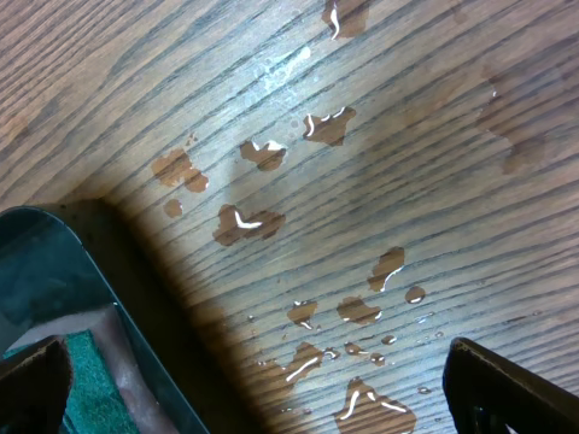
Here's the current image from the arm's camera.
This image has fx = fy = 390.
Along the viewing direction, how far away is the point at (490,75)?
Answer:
154 millimeters.
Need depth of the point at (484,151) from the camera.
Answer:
162 millimeters.
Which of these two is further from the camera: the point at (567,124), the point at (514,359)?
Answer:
The point at (514,359).
